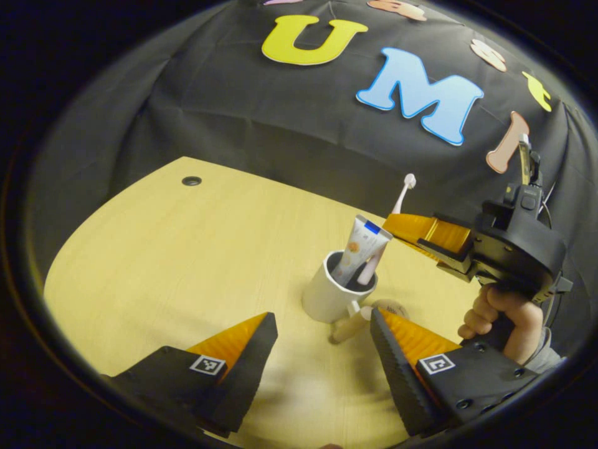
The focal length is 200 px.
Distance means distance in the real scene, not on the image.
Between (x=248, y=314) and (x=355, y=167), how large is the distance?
575 millimetres

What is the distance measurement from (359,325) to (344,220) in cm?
42.0

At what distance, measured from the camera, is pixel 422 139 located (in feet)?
1.683

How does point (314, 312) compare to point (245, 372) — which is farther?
point (314, 312)

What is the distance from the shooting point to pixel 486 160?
45.3cm

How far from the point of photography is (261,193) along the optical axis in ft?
1.889

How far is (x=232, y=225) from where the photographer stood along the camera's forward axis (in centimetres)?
41.9

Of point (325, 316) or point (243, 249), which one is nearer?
point (325, 316)

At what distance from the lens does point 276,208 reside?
0.528 m

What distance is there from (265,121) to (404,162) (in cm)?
48.7

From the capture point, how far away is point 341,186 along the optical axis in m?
0.665

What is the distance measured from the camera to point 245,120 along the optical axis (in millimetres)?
561

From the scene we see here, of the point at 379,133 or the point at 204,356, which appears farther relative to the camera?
the point at 379,133

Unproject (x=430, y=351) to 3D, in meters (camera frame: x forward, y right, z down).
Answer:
(0.066, 0.065, 0.076)

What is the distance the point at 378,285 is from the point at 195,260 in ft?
1.218

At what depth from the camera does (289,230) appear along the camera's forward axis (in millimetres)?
465

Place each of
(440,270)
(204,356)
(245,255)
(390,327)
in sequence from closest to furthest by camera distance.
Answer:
(204,356) < (390,327) < (245,255) < (440,270)

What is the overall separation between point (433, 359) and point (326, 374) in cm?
22.7

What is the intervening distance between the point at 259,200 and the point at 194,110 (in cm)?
48.0

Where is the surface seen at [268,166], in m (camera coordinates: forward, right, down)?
(0.654, -0.110, -0.226)

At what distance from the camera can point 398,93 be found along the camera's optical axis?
0.437 meters

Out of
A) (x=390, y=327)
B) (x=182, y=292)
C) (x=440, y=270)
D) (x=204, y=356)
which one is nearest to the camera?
(x=204, y=356)

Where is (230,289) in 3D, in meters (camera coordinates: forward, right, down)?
(0.290, -0.111, 0.114)
